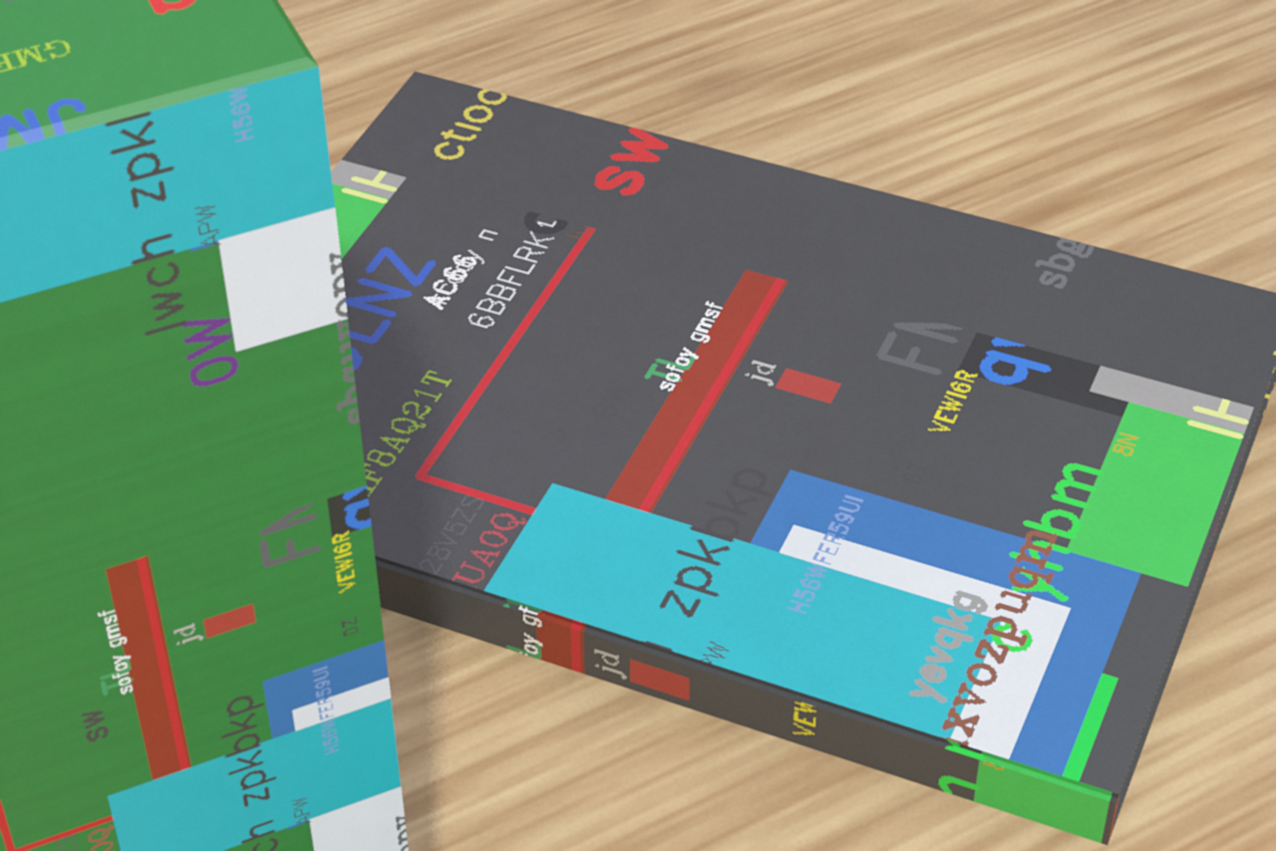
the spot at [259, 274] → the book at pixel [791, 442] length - 188 millimeters.
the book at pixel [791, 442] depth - 423 millimeters.
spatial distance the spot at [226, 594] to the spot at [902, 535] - 160 millimeters.
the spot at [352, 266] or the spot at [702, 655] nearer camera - The spot at [702, 655].
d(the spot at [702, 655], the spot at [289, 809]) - 102 millimeters.
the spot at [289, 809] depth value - 302 millimeters.
